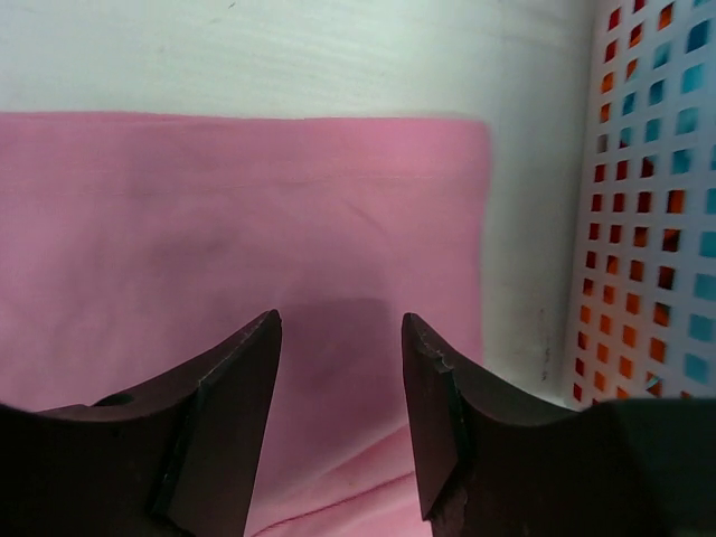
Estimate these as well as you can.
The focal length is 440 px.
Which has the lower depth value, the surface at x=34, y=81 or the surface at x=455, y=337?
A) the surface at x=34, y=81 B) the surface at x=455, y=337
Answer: A)
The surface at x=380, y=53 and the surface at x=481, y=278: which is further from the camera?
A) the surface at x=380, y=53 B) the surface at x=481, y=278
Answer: B)
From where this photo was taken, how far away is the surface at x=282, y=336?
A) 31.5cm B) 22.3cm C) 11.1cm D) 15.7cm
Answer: D)
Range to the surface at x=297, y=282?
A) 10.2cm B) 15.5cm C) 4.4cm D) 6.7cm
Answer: B)
